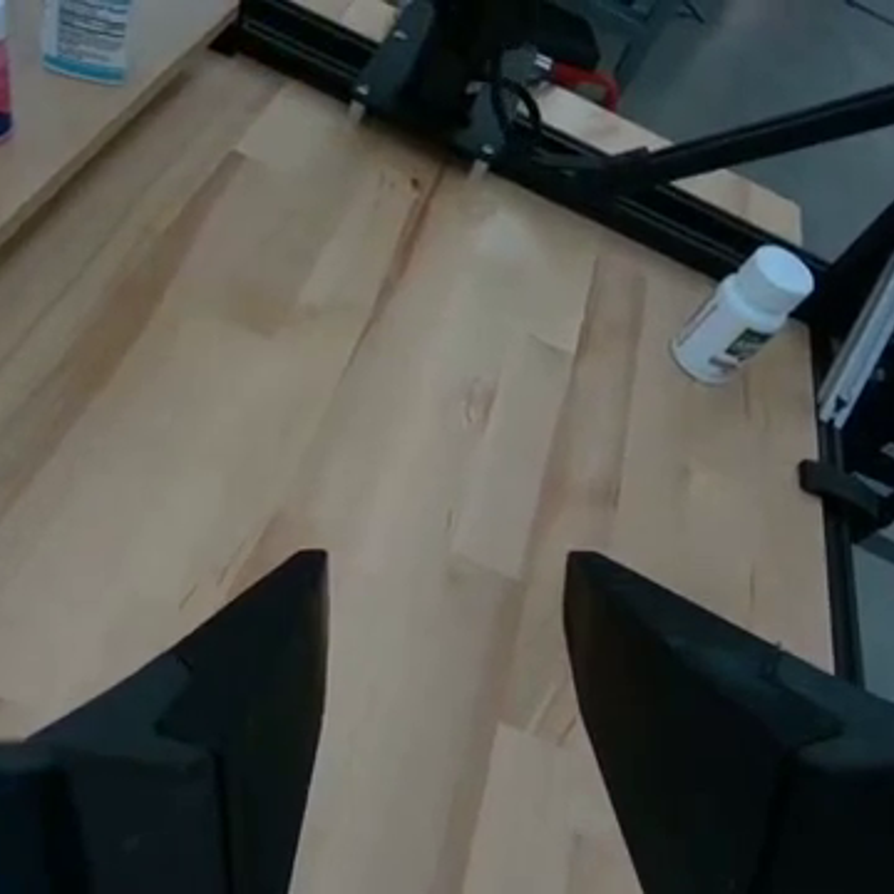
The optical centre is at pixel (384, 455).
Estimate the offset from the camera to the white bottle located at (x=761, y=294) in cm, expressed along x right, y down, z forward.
(24.9, -10.6, 52.7)
